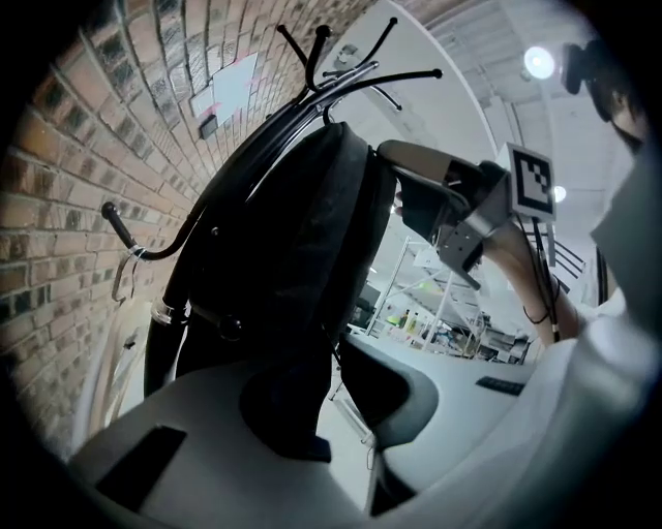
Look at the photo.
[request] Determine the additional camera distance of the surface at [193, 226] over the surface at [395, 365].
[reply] About 7.5 centimetres.
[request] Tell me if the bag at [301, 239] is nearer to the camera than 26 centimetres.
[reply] Yep.
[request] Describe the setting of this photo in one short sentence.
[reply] It is an indoor workspace with a brick wall on one side and a white ceiling with lights.
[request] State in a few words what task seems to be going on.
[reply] Handling a bag on a coat stand
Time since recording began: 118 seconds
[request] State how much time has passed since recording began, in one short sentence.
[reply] 118 seconds have passed since recording began.
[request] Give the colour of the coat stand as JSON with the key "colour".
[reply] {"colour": "black"}
